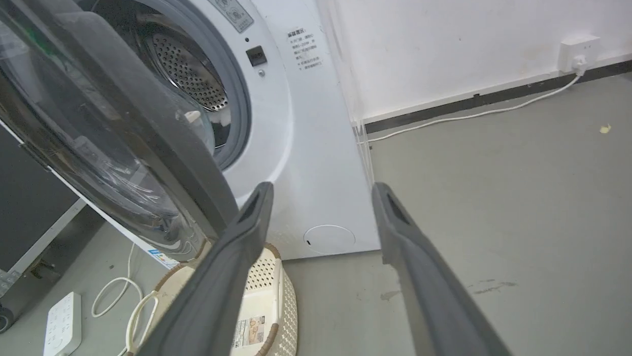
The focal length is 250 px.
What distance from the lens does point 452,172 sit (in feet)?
2.308

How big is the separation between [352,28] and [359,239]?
628 mm

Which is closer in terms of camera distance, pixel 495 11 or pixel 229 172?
pixel 229 172

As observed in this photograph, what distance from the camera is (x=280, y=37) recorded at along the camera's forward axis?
291mm

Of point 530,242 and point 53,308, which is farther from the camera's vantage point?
point 53,308

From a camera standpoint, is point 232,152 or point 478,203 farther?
point 478,203

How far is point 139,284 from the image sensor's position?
2.542 feet

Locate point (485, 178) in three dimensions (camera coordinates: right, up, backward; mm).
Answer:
(445, -1, -650)

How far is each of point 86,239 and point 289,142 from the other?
1.319 m

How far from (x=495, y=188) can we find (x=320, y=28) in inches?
23.37

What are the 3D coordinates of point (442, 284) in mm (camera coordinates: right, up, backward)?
(34, -28, -66)

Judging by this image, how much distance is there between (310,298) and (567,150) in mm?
758

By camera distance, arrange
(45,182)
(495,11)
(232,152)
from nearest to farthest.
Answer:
1. (232,152)
2. (495,11)
3. (45,182)

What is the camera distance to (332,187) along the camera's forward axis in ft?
1.460

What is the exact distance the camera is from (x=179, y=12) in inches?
11.61

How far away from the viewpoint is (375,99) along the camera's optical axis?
0.889 metres

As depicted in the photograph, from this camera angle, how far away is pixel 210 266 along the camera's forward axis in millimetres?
71

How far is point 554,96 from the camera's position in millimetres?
786

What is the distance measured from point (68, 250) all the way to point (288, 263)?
3.854 feet

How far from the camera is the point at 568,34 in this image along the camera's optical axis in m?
0.714

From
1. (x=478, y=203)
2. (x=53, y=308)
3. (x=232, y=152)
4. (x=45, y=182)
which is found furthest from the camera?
(x=45, y=182)

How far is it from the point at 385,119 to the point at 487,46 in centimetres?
37.8

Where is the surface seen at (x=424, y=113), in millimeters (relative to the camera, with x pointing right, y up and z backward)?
(393, 235, -900)
